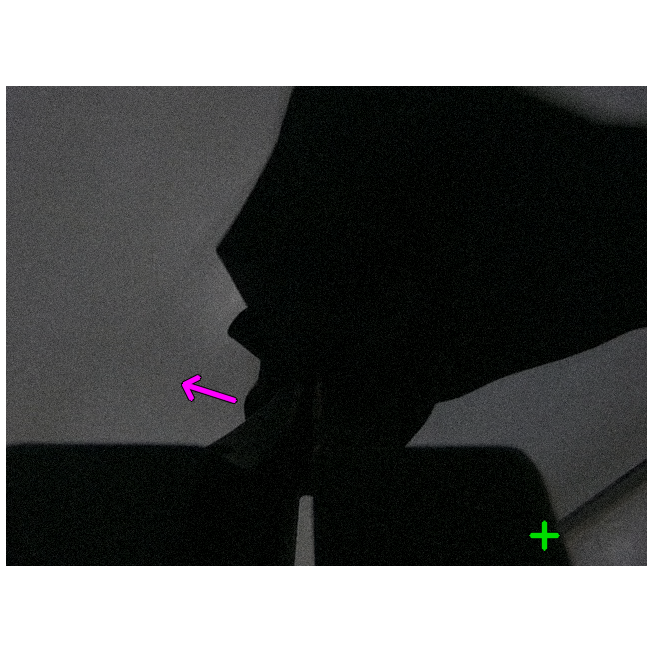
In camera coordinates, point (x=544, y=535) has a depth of 30 mm.
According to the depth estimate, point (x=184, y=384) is 271 mm from the camera.
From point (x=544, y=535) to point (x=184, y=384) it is 269 mm.
